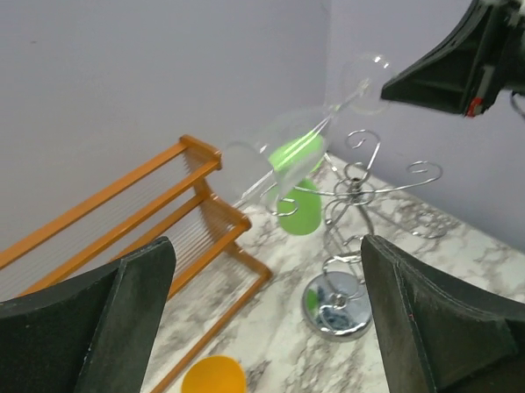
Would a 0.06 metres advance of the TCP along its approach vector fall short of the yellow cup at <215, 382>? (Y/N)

N.

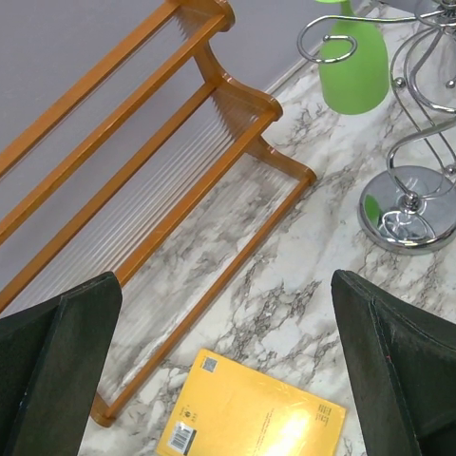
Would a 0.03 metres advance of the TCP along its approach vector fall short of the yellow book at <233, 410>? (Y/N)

Y.

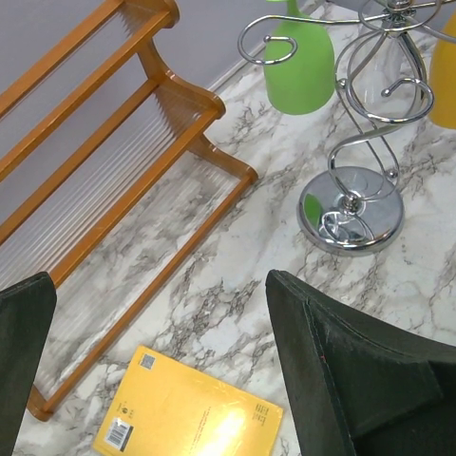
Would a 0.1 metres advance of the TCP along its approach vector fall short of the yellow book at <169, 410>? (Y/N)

N.

